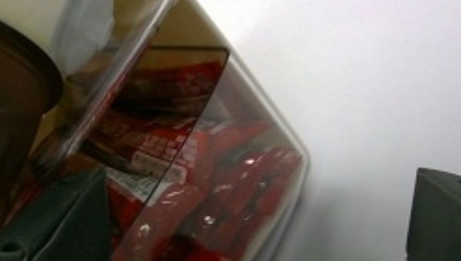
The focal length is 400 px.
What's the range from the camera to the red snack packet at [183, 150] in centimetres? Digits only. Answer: 11.8
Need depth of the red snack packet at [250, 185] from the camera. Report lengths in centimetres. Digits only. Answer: 13.7
